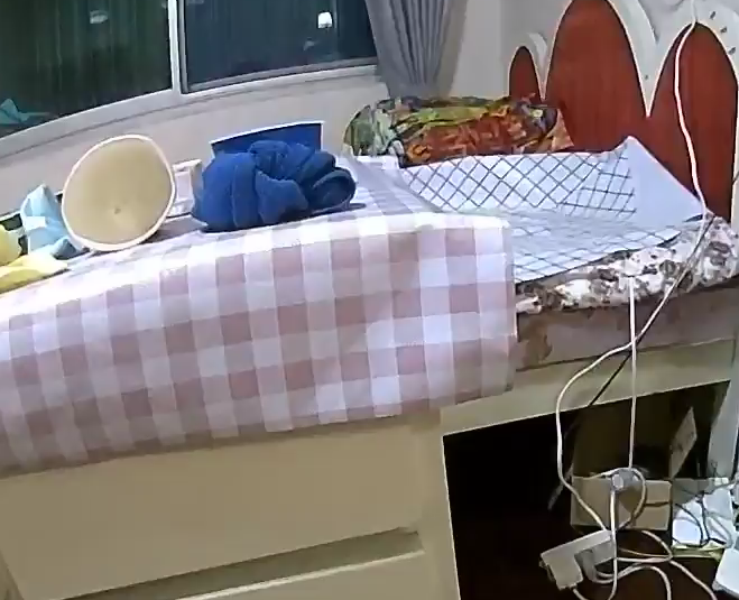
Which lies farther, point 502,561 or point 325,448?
point 502,561

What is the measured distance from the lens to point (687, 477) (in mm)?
1252

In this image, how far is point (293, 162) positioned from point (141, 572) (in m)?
0.242

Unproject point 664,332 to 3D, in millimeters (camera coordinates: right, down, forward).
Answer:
(495, 45, 1092)

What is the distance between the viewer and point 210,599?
375 millimetres

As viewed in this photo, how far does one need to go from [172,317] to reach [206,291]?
0.81 inches

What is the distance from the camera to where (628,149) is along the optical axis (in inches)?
56.72

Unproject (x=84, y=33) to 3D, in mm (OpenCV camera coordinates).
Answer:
(-1119, -1044, 2324)

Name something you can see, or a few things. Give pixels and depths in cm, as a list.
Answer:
- blue towel (274, 185): 36.1 cm
- power strip (578, 559): 104.2 cm
- bed headboard (638, 79): 140.6 cm
- cream cup (119, 193): 39.3 cm

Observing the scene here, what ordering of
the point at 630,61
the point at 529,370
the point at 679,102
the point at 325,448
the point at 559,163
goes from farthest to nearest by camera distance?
the point at 559,163
the point at 630,61
the point at 679,102
the point at 529,370
the point at 325,448

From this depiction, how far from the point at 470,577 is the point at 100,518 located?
0.901m

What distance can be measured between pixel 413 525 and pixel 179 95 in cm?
232.6

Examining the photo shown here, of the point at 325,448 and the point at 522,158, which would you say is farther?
the point at 522,158

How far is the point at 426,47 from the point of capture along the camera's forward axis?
2379 mm

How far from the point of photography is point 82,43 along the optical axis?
2332mm

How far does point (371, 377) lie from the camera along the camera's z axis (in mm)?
338

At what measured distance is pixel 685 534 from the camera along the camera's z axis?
1.070m

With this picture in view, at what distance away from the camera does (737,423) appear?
3.909 ft
